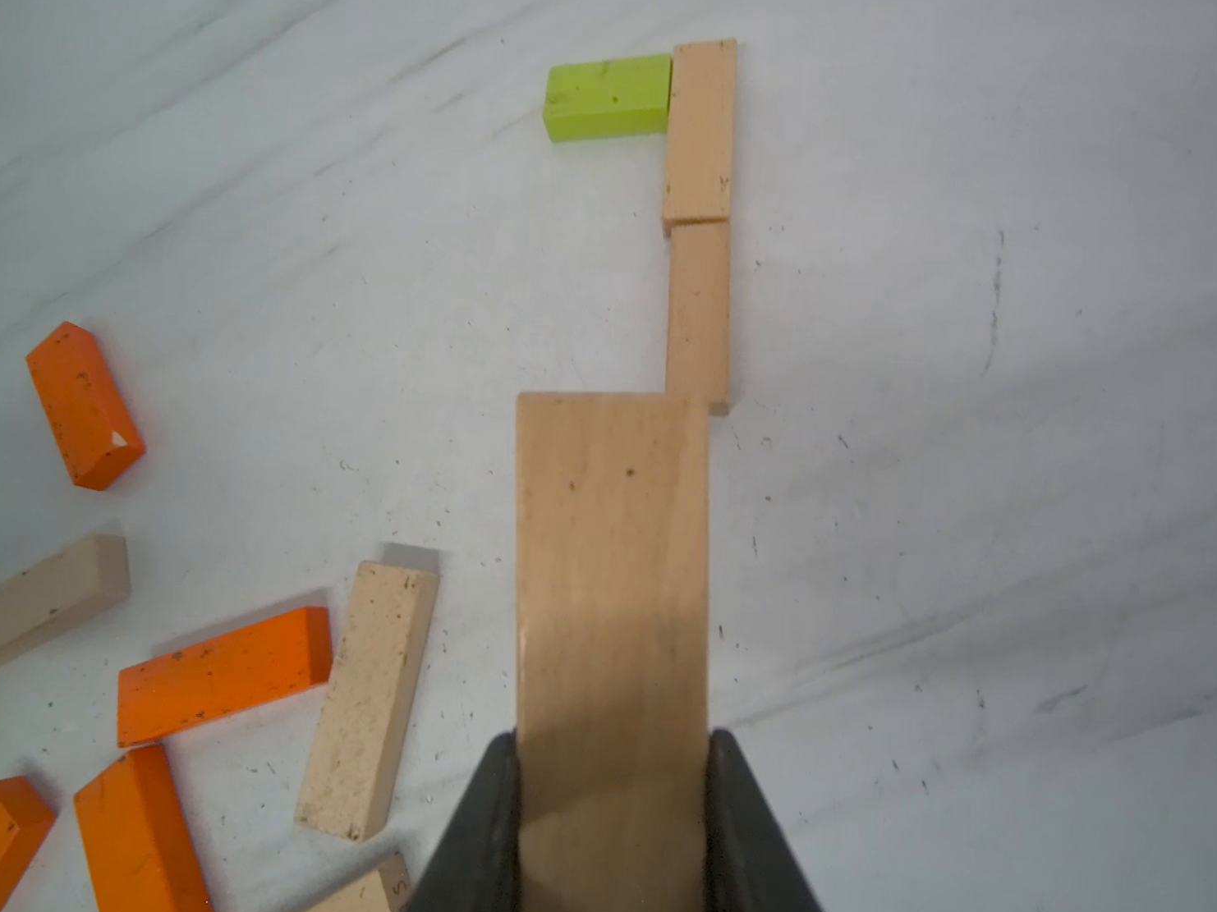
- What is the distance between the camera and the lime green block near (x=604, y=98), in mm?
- Roughly 260 millimeters.
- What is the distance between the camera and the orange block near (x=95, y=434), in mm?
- Roughly 268 millimeters.
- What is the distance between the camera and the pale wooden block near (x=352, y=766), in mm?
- Roughly 199 millimeters.
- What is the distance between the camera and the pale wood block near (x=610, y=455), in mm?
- Roughly 86 millimeters.
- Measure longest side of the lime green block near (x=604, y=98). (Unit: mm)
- Probably 59 millimeters.
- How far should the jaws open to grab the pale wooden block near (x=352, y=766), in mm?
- Somewhere near 32 millimeters.
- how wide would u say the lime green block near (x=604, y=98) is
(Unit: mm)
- It's about 35 millimeters across.
